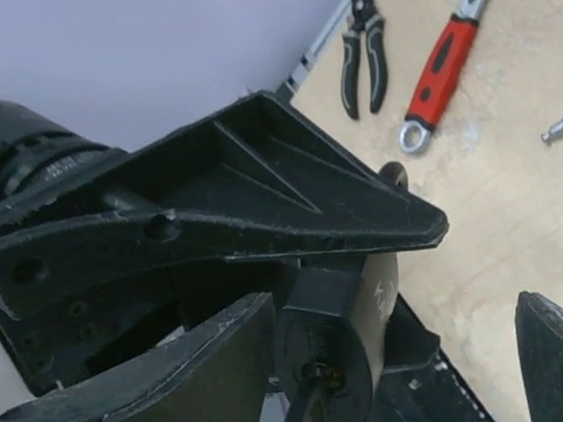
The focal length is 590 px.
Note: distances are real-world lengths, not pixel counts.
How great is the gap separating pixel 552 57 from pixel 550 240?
0.153m

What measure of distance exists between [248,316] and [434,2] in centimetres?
51.2

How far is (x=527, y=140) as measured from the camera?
1.492 ft

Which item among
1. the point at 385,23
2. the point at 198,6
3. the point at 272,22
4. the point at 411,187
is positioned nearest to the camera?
the point at 411,187

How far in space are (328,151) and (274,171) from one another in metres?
0.020

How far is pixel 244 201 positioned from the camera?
7.16 inches

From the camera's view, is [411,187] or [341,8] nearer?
[411,187]

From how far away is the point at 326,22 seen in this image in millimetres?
729

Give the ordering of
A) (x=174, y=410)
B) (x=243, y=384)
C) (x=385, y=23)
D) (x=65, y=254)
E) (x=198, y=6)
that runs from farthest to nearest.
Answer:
(x=198, y=6), (x=385, y=23), (x=65, y=254), (x=243, y=384), (x=174, y=410)

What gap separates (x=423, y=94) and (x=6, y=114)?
1.205 feet

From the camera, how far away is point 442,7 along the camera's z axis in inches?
21.58

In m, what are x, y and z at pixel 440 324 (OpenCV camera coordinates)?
(0.135, 0.097, 0.487)

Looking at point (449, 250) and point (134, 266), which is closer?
point (134, 266)

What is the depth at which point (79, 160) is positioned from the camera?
8.88 inches

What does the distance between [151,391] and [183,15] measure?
2.044ft

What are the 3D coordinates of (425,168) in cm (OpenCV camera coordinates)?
(13.2, -3.9, 52.9)

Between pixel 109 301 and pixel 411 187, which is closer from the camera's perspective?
pixel 109 301

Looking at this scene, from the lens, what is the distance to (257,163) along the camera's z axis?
188 millimetres

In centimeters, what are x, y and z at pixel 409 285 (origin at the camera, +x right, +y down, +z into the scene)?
(11.5, 6.7, 52.0)

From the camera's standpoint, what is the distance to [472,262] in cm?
47.4

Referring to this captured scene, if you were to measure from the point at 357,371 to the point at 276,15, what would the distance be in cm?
59.6

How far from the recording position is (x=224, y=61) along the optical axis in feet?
2.337

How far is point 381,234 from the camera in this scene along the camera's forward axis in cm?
16.7
